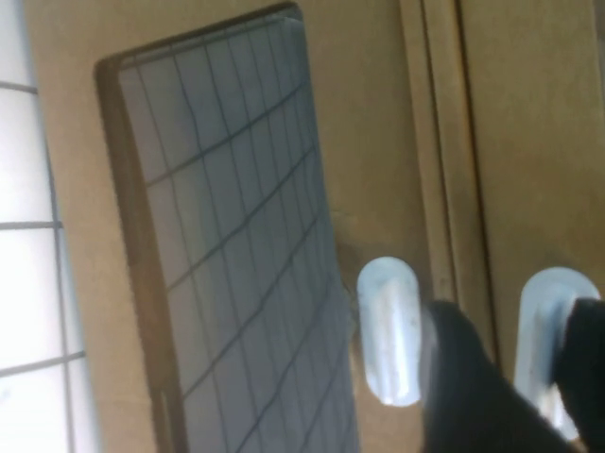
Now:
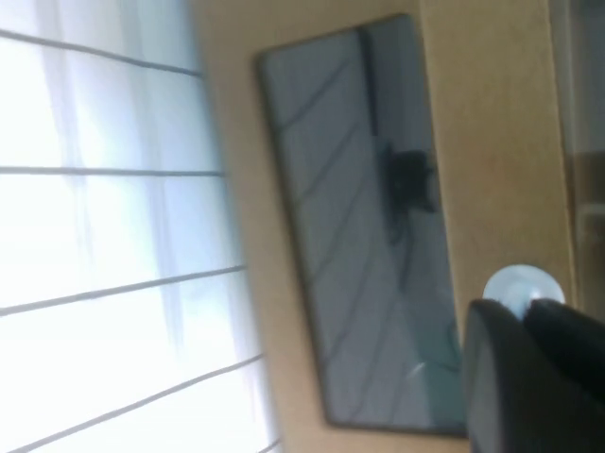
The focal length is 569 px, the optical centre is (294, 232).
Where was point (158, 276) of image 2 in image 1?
out of view
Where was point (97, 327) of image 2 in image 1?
out of view
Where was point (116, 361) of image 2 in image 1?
out of view
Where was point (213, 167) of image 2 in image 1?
[43, 216]
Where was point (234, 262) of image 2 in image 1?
[79, 345]
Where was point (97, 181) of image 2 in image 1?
out of view
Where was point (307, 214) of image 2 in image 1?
[166, 284]
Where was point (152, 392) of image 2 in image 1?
out of view
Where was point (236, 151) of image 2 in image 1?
[74, 193]
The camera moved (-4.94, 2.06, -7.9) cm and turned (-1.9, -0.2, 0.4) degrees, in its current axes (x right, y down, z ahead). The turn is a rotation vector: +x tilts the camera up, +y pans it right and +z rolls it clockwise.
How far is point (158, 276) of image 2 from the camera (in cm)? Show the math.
Match in image 1: out of view, so can't triangulate
Depth by eye: about 25.7 cm
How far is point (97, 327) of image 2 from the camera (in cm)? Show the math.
Match in image 1: out of view, so can't triangulate
Depth by eye: about 22.9 cm
